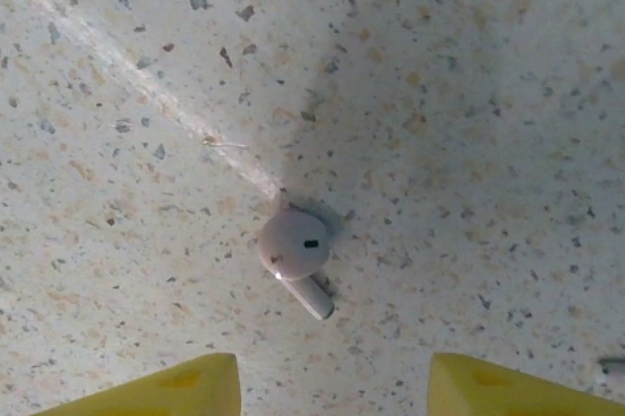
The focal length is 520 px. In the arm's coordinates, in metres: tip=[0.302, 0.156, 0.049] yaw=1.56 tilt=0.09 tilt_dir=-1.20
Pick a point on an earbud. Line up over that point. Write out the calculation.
Earbud: at (292, 238)
Going straight down, the gripper lands at: (343, 252)
Gap right in the image ≈ -0.012 m
Gap up in the image ≈ 0.009 m
Image right, in the arm's axes = (cos(yaw), sin(yaw)) = (cos(1.56), sin(1.56)) = (0.011, 1.000)
Image up, in the arm's axes = (-sin(yaw), cos(yaw)) = (-1.000, 0.011)
Move = gap right × image right + gap up × image up = -0.012 × (0.011, 1.000) + 0.009 × (-1.000, 0.011) = (-0.009, -0.012) m
Goal = tip + move = (0.302, 0.156) + (-0.009, -0.012) = (0.293, 0.144) m
Distance to move = √((-0.009)² + (-0.012)²) = 0.015 m
Lined up already (within 0.02 m)? 0.015 < 0.02, so yes
